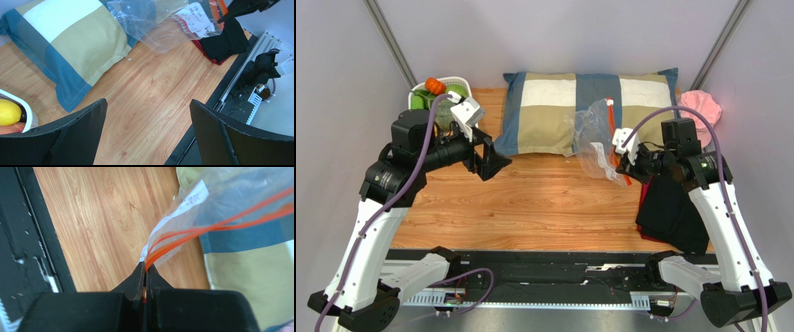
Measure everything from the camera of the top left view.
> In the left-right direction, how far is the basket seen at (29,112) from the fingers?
left 0.316 m
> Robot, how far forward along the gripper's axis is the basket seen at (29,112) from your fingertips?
0.108 m
